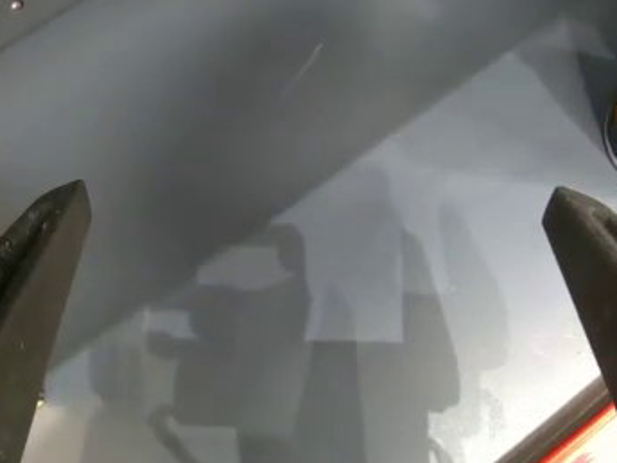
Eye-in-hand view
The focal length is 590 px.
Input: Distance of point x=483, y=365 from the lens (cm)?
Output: It's about 21.3 cm away.
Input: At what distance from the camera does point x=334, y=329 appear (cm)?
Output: Approximately 21.9 cm.
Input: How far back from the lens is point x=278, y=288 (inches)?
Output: 8.8 in from the camera.
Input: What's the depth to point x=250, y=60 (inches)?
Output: 10.3 in.
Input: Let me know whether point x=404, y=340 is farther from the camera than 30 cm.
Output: Nope.
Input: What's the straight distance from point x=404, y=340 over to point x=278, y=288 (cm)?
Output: Around 5.0 cm, point to point.
